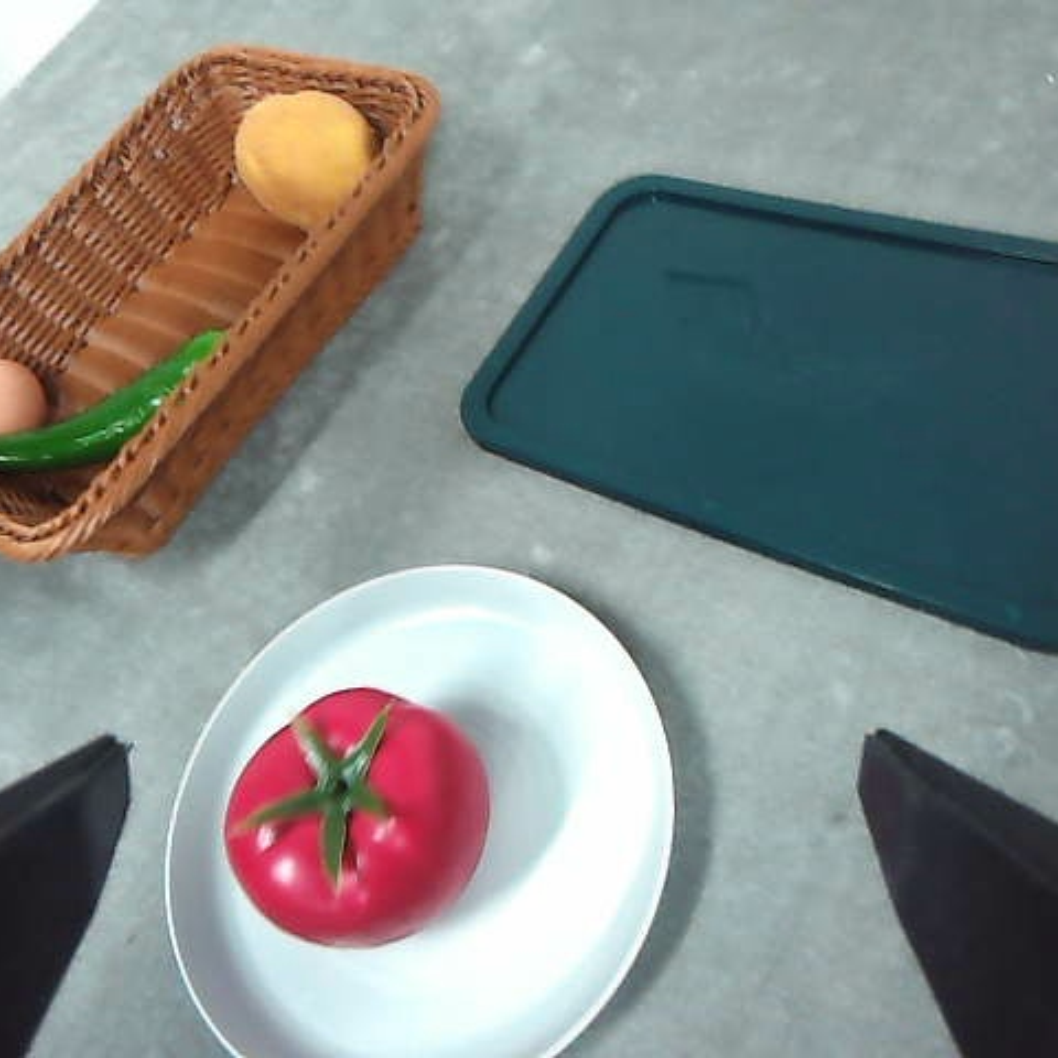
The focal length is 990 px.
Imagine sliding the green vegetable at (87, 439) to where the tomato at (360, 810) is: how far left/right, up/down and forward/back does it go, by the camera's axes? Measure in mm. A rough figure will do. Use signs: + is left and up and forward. [-149, -125, -165]
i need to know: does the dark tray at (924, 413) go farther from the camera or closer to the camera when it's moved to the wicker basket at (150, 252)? farther
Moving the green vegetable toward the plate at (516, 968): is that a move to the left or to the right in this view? right
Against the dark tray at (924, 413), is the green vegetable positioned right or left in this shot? left
